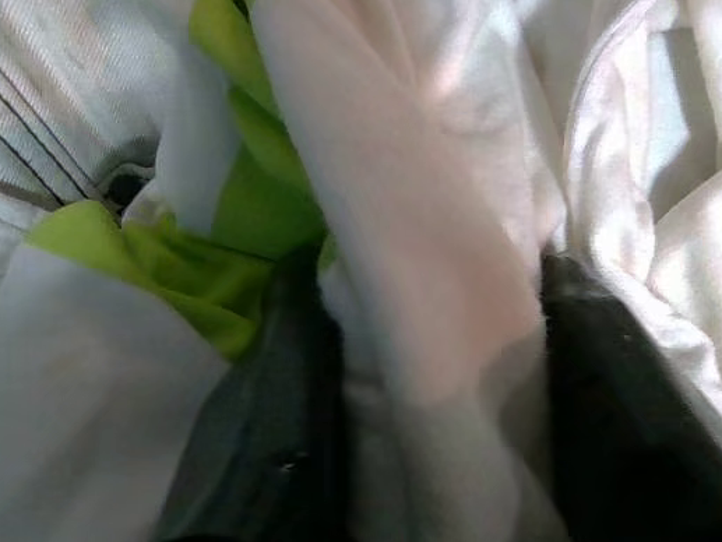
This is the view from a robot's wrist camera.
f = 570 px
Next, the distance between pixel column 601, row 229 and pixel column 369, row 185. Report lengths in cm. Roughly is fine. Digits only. 4
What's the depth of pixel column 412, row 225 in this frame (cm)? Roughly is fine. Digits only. 6
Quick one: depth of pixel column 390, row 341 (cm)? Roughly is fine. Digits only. 6
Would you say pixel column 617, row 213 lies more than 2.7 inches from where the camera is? Yes.
